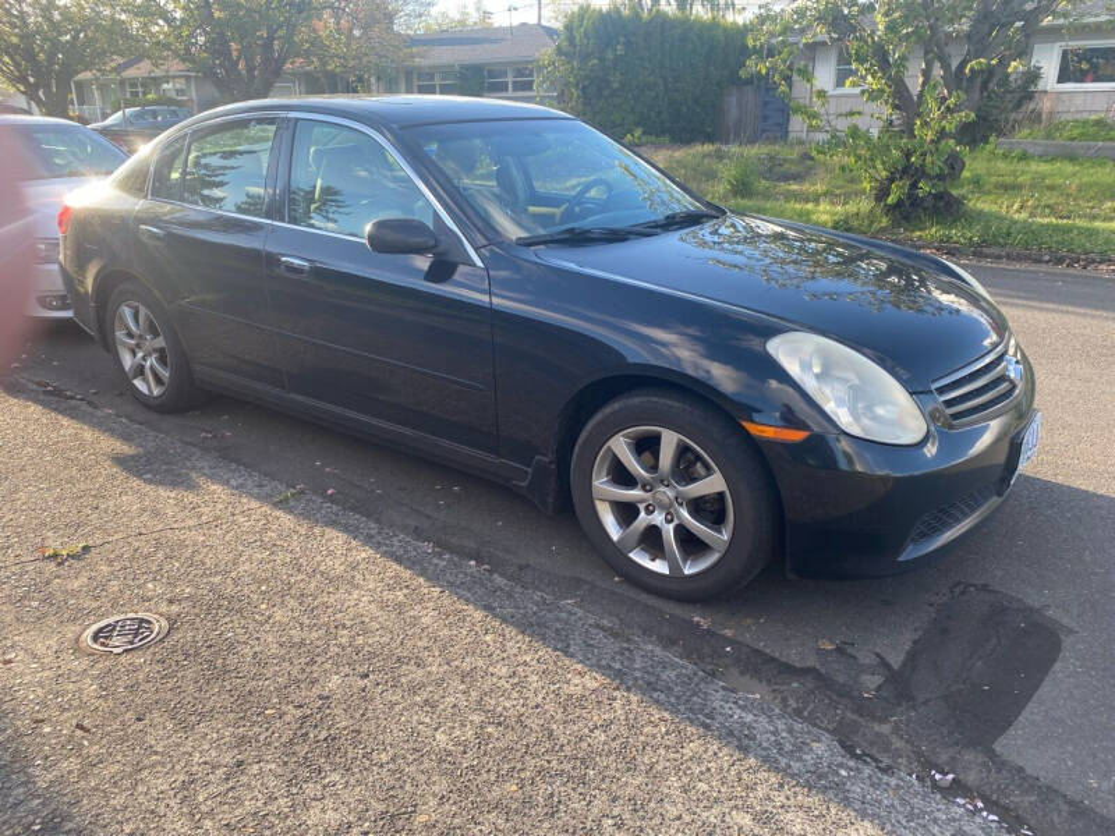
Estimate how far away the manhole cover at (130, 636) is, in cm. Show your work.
Endpoints: (80, 645), (167, 620)
Actual span ≈ 31.5 cm
Span in pixels = √((167 − 80)² + (645 − 620)²) = 91 px
Focal length ≈ 930 px
Depth = focal length × actual span ÷ span in pixels = 930 × 31.5 ÷ 91 = 321.9 cm
